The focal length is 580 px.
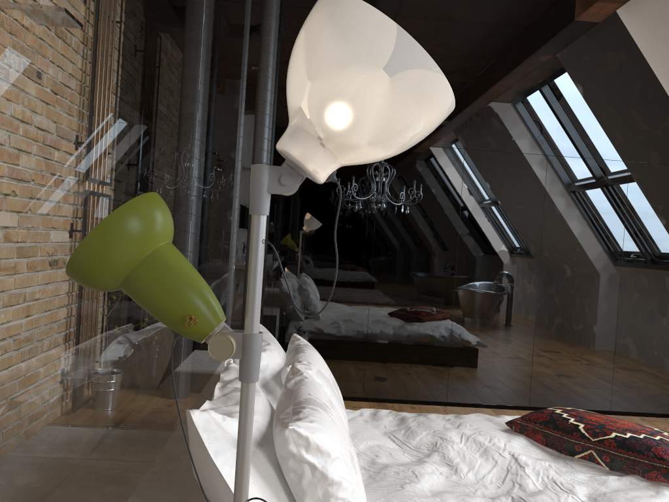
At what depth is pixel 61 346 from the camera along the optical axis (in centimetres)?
105

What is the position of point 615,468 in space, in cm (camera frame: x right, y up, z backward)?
(111, -86, -230)

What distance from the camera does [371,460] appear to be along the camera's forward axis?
2191 mm

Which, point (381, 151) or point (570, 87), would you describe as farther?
point (570, 87)

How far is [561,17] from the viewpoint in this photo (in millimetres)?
4522

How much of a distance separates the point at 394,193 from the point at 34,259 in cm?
372

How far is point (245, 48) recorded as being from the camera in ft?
11.2

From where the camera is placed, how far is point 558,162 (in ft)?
14.9

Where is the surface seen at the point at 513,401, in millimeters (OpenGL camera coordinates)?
(1410, -1188, -4572)

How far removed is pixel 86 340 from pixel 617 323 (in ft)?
14.5

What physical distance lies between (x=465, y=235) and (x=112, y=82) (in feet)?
11.9

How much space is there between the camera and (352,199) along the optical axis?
4472mm

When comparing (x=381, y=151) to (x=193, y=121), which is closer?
(x=381, y=151)

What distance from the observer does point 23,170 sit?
866 millimetres

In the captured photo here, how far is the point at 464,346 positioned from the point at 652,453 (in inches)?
91.8

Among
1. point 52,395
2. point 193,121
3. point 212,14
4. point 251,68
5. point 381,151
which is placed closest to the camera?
point 381,151

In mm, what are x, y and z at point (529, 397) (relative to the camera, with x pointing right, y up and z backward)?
(1540, -1158, -4576)

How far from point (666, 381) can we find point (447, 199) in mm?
2283

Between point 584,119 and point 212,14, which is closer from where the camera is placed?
point 212,14

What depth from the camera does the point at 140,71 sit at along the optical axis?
4.60 ft

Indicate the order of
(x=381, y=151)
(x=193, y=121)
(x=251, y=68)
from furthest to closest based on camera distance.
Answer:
(x=251, y=68) → (x=193, y=121) → (x=381, y=151)

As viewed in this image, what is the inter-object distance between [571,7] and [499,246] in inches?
76.8

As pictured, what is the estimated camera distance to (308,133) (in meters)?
0.83
